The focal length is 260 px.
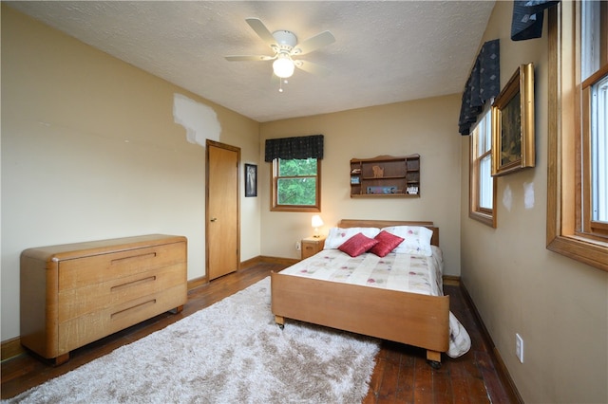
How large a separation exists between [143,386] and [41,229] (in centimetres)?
159

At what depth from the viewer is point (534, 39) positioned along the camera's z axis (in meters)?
1.32

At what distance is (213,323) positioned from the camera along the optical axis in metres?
2.51

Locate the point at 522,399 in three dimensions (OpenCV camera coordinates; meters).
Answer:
(1.19, 1.08, 1.39)

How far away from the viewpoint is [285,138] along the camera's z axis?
15.5 feet

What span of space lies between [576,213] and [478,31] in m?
2.04

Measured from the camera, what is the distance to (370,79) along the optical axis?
316cm

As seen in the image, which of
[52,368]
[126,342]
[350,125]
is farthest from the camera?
[350,125]

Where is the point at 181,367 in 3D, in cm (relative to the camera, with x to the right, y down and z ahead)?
(-88, 120, 186)

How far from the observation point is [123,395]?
158 cm

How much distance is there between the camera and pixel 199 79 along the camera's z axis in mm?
3148

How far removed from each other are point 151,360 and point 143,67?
2958 mm

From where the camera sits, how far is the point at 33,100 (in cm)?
212

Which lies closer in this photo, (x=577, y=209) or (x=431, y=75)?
(x=577, y=209)

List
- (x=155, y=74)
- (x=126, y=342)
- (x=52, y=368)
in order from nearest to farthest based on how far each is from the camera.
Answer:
(x=52, y=368), (x=126, y=342), (x=155, y=74)

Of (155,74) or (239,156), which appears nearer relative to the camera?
(155,74)

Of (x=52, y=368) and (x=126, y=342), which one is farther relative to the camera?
(x=126, y=342)

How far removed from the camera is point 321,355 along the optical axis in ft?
6.52

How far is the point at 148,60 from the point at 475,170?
3.77m

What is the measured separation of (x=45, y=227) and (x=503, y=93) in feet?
11.9

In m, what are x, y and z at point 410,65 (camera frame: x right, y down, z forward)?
(1.19, -1.51, 2.84)

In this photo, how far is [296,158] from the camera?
4637 mm

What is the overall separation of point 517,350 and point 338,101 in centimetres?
350
